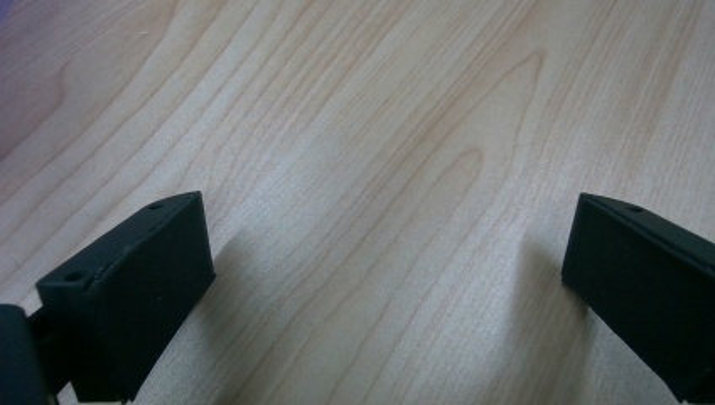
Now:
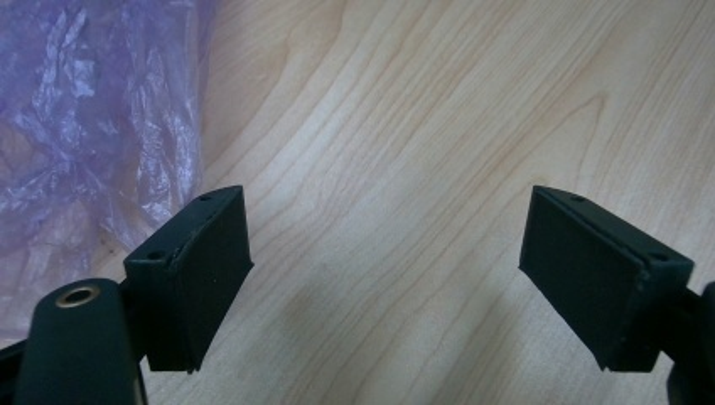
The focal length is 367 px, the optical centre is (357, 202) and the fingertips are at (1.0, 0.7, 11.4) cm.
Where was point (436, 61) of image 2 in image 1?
[356, 14]
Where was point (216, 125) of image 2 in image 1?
[79, 95]
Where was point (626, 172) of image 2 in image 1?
[566, 139]
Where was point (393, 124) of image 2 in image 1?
[304, 88]
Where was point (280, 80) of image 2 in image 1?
[165, 36]
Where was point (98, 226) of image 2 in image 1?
out of view
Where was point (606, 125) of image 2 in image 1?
[545, 86]
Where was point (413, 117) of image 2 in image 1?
[328, 79]
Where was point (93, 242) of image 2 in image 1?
out of view
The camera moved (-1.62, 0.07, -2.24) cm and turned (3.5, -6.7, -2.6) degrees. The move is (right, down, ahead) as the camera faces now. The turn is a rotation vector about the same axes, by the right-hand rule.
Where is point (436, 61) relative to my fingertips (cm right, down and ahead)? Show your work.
Same point in image 1: (356, 14)
Lens distortion: small
With the camera's turn undone = (356, 14) rotated by (-3.5, 6.7, 2.6) degrees = (406, 41)
Shift in x = 406 - 436 = -30 px
Pixels from centre = 406 - 357 = 49 px
Depth = (focal length × move right - pixels from centre × move ahead) / shift = (367 × (-1.62) - 49 × (-2.24)) / (-30) = (-594.54 - (-109.76)) / (-30) = -484.78 / (-30) = 16.2 cm
Right of the camera = (x - centre x) × depth / focal length = (436 - 357) × 16.2 / 367 = 3.5 cm
Down from the camera = (y - centre y) × depth / focal length = (61 - 202) × 16.2 / 367 = -6.2 cm
From the fingertips = (right, down, depth) - fingertips = (3.5, -6.2, 16.2) - (1.0, 0.7, 11.4) = (2.5, -6.9, 4.8) cm
Between the fingers? no
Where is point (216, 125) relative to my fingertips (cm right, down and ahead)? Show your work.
Same point in image 1: (79, 95)
Lens distortion: small
With the camera's turn undone = (79, 95) rotated by (-3.5, 6.7, 2.6) degrees = (149, 115)
Shift in x = 149 - 216 = -67 px
Pixels from centre = 149 - 357 = -208 px
Depth = (focal length × move right - pixels from centre × move ahead) / shift = (367 × (-1.62) - (-208) × (-2.24)) / (-67) = (-594.54 - 465.92) / (-67) = -1060.46 / (-67) = 15.8 cm
Right of the camera = (x - centre x) × depth / focal length = (216 - 357) × 15.8 / 367 = -6.1 cm
Down from the camera = (y - centre y) × depth / focal length = (125 - 202) × 15.8 / 367 = -3.3 cm
From the fingertips = (right, down, depth) - fingertips = (-6.1, -3.3, 15.8) - (1.0, 0.7, 11.4) = (-7.1, -4.0, 4.4) cm
Between the fingers? no
